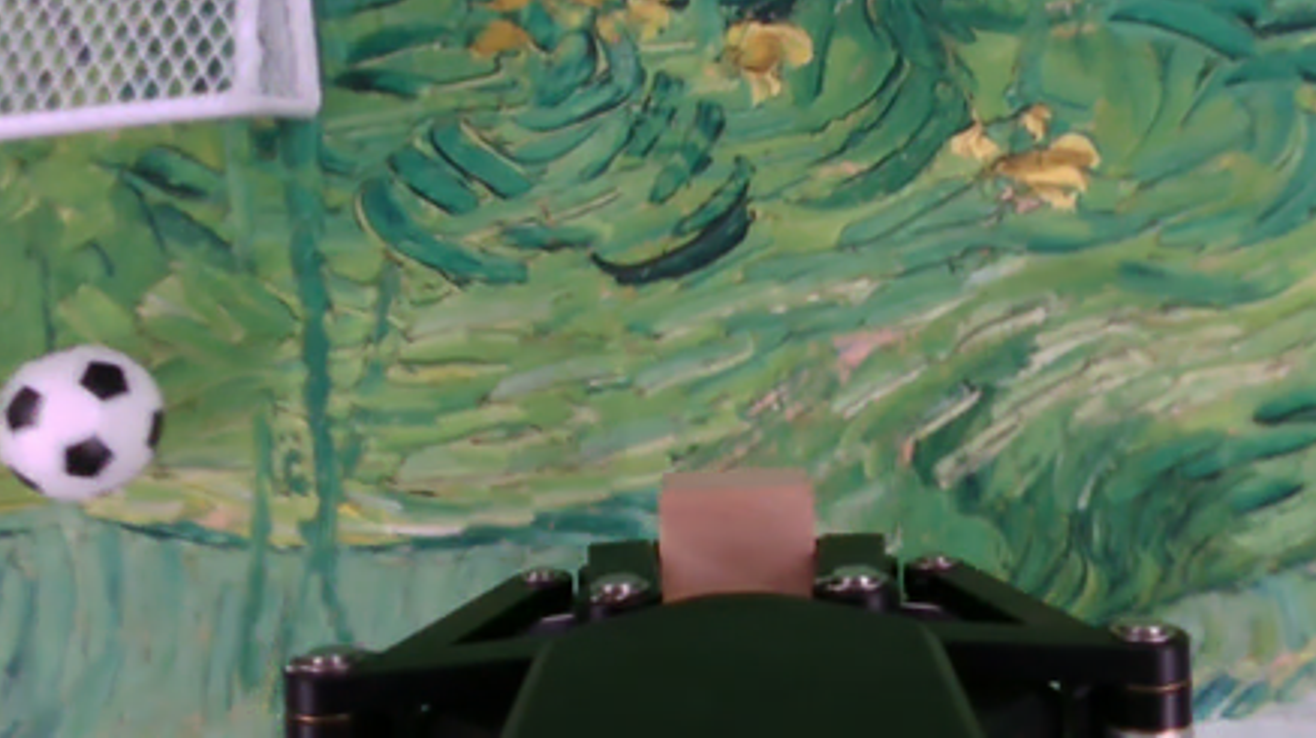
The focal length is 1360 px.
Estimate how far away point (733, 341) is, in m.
0.343
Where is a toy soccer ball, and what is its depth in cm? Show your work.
Location: (73, 420)
Edges: (76, 347), (76, 501)
Span in pixels = 501 - 347 = 154 px
True span: about 3.4 cm
Distance from the camera = focal length * true span / span in pixels = 1360 * 3.4 / 154 = 30.0 cm
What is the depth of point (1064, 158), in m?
0.347
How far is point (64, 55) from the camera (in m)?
0.330
